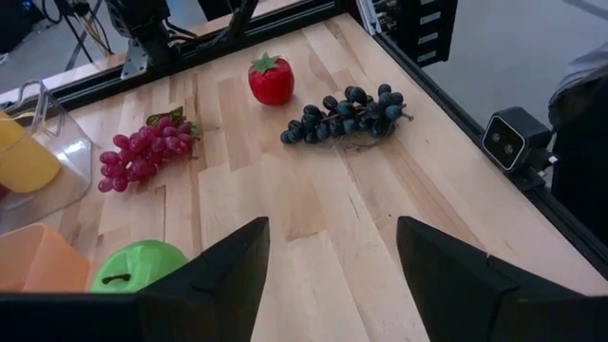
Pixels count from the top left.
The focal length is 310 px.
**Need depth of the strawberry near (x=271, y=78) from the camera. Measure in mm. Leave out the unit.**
410

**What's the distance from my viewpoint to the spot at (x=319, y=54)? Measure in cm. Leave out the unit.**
51.8

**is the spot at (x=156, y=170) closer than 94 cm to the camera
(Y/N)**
Y

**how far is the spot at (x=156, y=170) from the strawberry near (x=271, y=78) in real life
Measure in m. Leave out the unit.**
0.199

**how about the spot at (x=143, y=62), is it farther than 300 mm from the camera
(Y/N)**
Y

